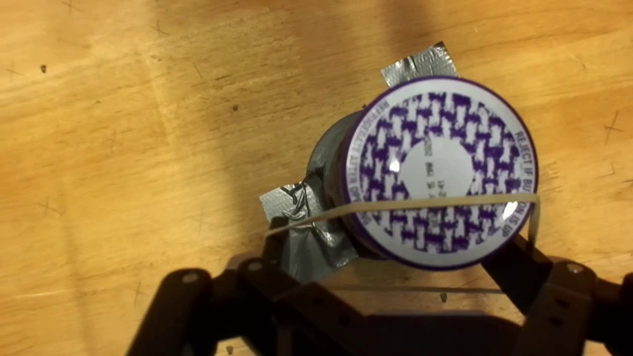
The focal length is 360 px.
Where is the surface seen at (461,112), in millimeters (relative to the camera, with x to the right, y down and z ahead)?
(46, -22, 117)

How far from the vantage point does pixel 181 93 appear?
25.8 centimetres

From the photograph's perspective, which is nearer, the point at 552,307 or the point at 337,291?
the point at 552,307

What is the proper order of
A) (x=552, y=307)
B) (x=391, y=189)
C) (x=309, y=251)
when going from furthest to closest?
1. (x=309, y=251)
2. (x=391, y=189)
3. (x=552, y=307)

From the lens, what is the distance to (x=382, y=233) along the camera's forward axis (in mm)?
113

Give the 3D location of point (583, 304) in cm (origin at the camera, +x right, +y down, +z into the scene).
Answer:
(6.6, 3.1, 9.1)

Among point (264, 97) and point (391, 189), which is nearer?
point (391, 189)

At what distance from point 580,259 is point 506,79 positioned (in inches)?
5.30

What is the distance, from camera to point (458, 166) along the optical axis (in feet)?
0.381

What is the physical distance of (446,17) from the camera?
254 mm

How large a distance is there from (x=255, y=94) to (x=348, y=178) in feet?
0.538

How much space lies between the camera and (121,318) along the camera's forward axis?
0.841 ft

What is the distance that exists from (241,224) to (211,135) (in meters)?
0.066

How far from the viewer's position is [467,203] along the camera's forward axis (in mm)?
115

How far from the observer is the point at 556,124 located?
0.826 feet

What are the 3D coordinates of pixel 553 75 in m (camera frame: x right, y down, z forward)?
(0.164, -0.073, 0.252)

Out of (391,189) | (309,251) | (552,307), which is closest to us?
(552,307)

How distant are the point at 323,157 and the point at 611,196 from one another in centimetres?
20.1

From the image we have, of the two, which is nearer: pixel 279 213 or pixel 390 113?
pixel 390 113

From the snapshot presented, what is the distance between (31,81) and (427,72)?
28.1 cm

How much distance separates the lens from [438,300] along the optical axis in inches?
9.97

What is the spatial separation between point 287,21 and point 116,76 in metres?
0.128

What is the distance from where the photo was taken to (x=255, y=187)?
25.6 cm
